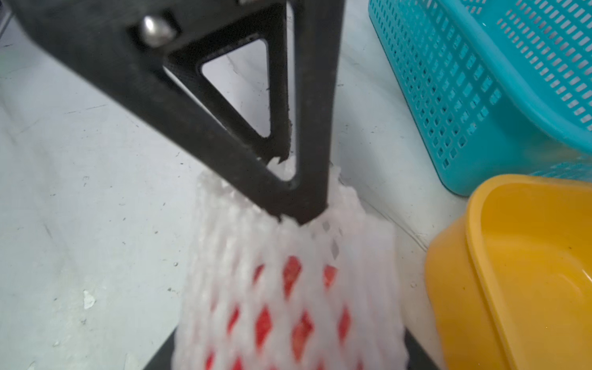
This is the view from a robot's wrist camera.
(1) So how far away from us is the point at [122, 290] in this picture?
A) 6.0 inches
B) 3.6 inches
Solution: A)
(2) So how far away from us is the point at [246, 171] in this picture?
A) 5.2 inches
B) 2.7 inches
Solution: B)
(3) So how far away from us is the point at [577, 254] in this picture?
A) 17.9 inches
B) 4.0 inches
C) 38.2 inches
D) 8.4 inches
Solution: D)
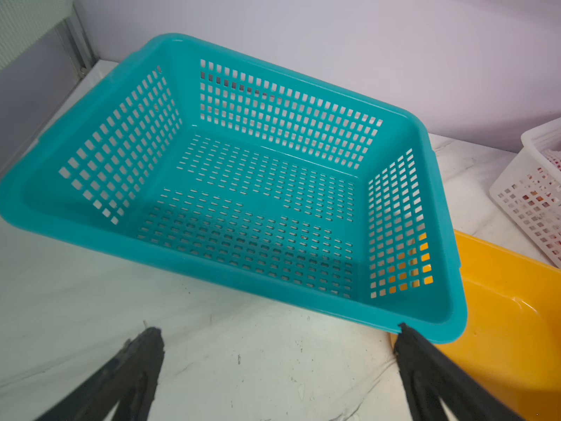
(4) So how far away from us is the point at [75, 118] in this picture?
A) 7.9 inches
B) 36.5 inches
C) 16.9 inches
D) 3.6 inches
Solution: A)
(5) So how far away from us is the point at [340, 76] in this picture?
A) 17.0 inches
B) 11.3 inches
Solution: A)
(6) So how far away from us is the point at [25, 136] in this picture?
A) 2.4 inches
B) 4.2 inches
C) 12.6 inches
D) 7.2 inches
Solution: C)
